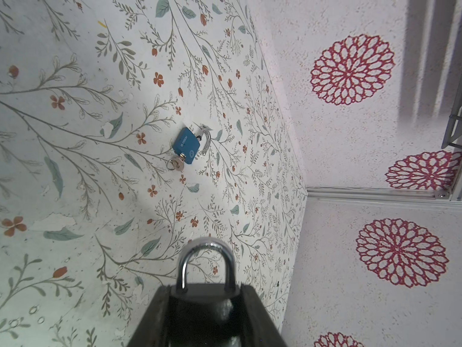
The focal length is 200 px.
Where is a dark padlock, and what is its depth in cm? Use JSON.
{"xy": [205, 323], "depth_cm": 7.8}
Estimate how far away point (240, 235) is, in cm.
43.1
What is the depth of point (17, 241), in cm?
16.4
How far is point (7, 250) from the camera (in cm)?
15.9
